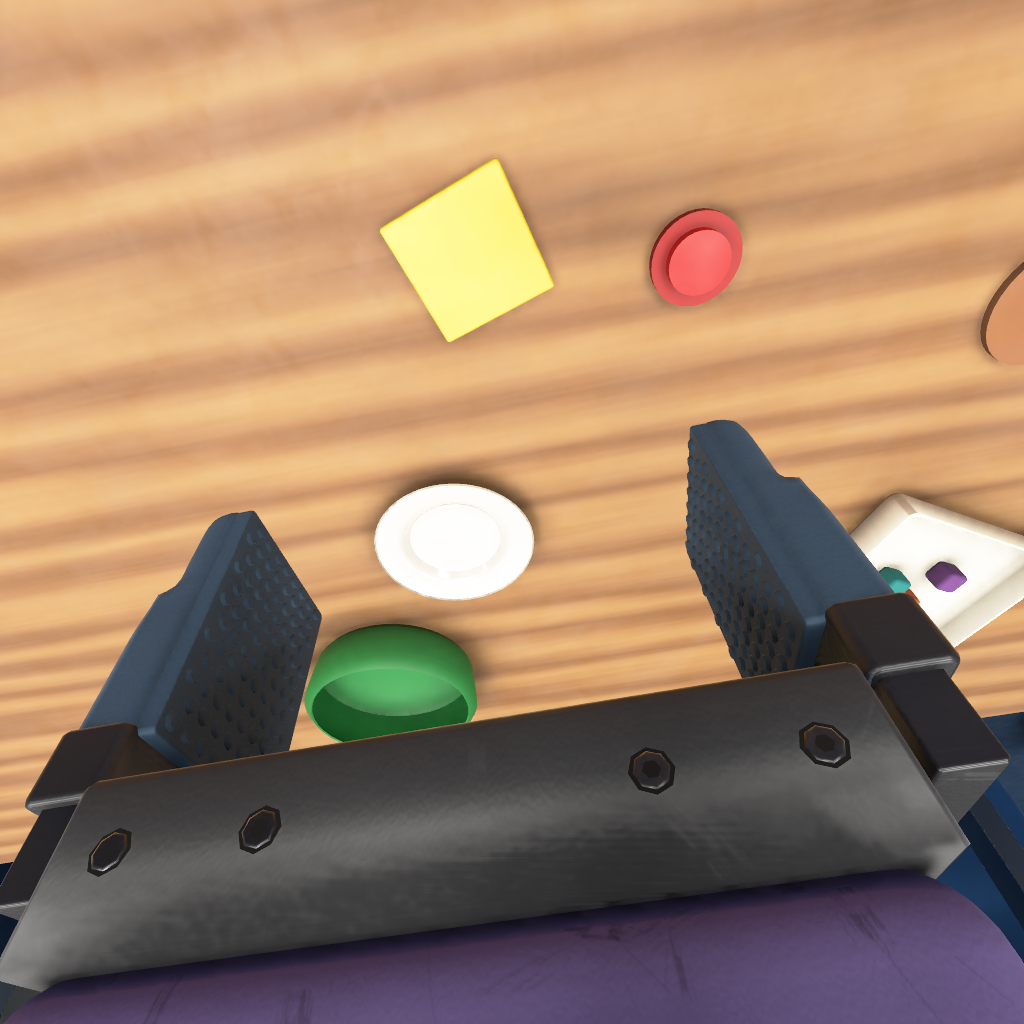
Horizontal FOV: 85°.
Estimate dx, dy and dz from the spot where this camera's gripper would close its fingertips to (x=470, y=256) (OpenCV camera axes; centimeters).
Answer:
(-1.6, -14.2, 16.7)

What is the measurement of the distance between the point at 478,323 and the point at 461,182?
7.2cm

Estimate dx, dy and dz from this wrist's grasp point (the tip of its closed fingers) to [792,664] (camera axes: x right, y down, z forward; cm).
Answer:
(4.9, 1.8, -4.7)

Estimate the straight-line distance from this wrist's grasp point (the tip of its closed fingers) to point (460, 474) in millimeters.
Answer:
268

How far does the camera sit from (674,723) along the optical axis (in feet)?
0.202

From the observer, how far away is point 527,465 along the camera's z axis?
0.394m

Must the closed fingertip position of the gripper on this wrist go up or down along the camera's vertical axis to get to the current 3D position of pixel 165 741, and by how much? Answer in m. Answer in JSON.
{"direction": "down", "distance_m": 0.031}

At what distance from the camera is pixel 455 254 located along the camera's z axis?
0.976ft

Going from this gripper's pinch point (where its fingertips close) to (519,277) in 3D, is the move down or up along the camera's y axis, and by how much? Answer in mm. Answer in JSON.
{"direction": "up", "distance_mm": 134}

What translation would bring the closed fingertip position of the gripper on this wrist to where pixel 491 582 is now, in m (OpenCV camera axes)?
(-0.010, 0.053, 0.319)

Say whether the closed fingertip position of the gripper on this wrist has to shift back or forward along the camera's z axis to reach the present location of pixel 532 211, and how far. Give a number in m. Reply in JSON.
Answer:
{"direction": "forward", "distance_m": 0.159}

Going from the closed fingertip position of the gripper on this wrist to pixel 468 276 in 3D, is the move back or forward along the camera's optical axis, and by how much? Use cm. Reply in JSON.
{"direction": "forward", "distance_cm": 17.4}

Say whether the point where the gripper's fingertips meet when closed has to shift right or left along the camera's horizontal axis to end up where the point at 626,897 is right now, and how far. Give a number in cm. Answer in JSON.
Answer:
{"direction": "right", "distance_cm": 1.7}

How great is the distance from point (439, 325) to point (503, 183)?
8.1 cm

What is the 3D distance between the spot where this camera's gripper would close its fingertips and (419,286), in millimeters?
222

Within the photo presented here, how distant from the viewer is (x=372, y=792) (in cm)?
6.2

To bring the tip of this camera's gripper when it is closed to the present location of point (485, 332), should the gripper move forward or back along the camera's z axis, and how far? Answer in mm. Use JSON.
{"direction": "forward", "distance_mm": 199}

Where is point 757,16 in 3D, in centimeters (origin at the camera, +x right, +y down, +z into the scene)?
(10.9, -21.9, 24.6)

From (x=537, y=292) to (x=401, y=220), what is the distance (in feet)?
0.264

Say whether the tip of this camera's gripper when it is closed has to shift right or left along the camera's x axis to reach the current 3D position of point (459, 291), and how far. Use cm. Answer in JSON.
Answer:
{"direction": "left", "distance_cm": 2.3}
